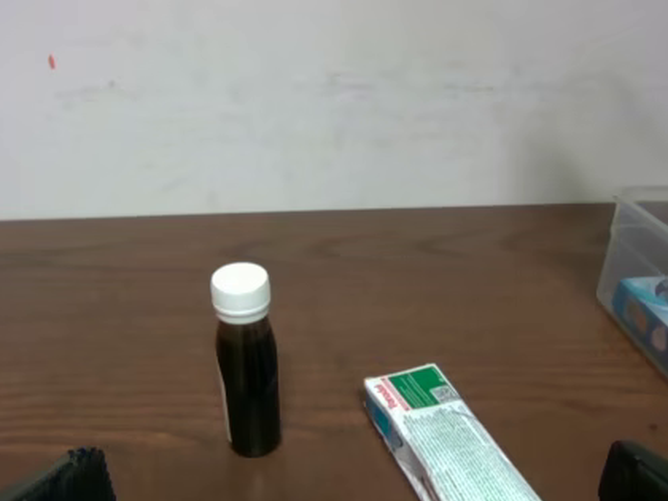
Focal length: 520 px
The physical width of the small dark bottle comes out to 30 millimetres.
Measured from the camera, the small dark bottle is 257 millimetres away.
